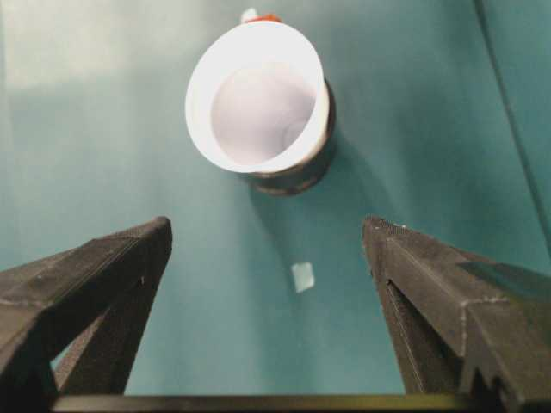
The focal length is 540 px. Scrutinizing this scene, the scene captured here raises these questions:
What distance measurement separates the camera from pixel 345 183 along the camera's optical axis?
0.350 meters

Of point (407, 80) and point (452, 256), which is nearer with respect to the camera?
point (452, 256)

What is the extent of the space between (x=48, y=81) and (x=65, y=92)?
17mm

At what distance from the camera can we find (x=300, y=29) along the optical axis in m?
0.375

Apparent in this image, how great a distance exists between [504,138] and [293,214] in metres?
0.144

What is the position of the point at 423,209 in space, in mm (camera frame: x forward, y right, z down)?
(340, 86, -14)

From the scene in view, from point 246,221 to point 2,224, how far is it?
17.5cm

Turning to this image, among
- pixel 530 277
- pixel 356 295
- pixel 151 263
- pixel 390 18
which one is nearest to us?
pixel 530 277

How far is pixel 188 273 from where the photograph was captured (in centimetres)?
35.2

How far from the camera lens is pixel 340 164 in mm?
353

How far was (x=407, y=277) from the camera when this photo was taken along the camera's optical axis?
0.304 feet

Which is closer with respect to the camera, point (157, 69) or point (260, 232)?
point (260, 232)

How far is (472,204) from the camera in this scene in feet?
1.106

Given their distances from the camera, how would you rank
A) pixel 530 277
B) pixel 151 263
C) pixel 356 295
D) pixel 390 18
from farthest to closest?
pixel 390 18, pixel 356 295, pixel 151 263, pixel 530 277

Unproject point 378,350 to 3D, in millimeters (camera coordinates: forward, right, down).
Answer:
(327, 56, 72)

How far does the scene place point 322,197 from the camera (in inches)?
13.78

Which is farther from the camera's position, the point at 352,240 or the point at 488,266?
the point at 352,240

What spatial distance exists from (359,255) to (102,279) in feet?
0.881

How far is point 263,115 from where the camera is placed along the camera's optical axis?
33.4 cm

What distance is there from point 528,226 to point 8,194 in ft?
1.149

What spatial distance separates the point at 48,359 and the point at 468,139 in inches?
12.74

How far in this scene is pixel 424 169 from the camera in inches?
13.59

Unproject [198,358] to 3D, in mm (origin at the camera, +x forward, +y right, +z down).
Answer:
(340, -55, 80)
